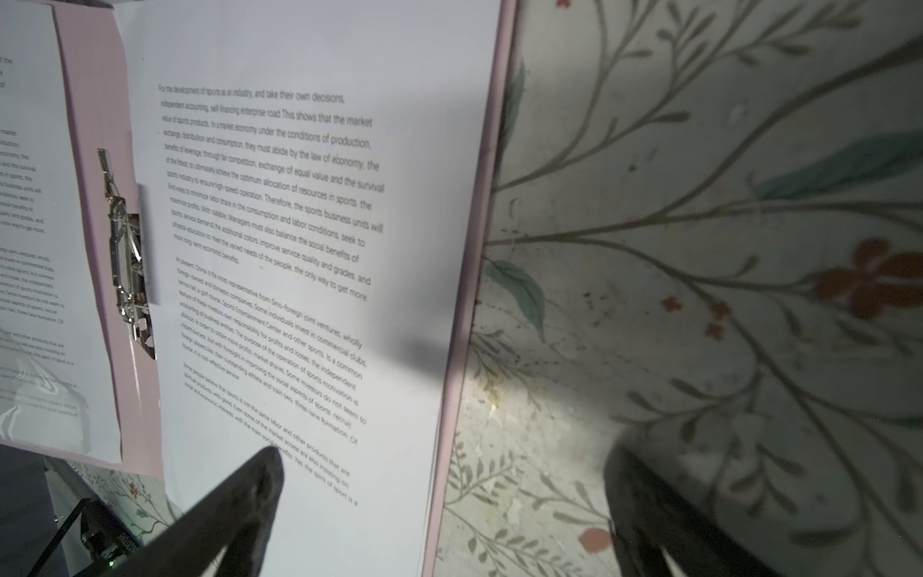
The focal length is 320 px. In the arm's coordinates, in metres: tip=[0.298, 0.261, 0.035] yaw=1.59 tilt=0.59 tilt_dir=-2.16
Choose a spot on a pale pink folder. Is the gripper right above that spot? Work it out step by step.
Pale pink folder: pixel (88, 32)
Going straight down, the gripper lands at: (476, 421)
Gap right in the image: about -0.239 m
Gap up in the image: about 0.172 m
Image right, in the arm's axes = (cos(yaw), sin(yaw)) = (cos(1.59), sin(1.59)) = (-0.019, 1.000)
Image up, in the arm's axes = (-sin(yaw), cos(yaw)) = (-1.000, -0.019)
Move = gap right * image right + gap up * image up = -0.239 * (-0.019, 1.000) + 0.172 * (-1.000, -0.019) = (-0.167, -0.242) m
New position = tip + move = (0.298, 0.261) + (-0.167, -0.242) = (0.131, 0.019) m
Length of the move = sqrt((-0.167)^2 + (-0.242)^2) = 0.294 m
Lined up (within 0.02 m)? 0.294 >= 0.02, so no
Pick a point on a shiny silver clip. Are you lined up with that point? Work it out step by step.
Shiny silver clip: pixel (126, 227)
Going straight down, the gripper lands at: (476, 421)
Gap right in the image: about -0.235 m
Gap up in the image: about 0.067 m
Image right, in the arm's axes = (cos(yaw), sin(yaw)) = (cos(1.59), sin(1.59)) = (-0.019, 1.000)
Image up, in the arm's axes = (-sin(yaw), cos(yaw)) = (-1.000, -0.019)
Move = gap right * image right + gap up * image up = -0.235 * (-0.019, 1.000) + 0.067 * (-1.000, -0.019) = (-0.063, -0.236) m
New position = tip + move = (0.298, 0.261) + (-0.063, -0.236) = (0.235, 0.025) m
Length of the move = sqrt((-0.063)^2 + (-0.236)^2) = 0.244 m
Lined up (within 0.02 m)? 0.244 >= 0.02, so no
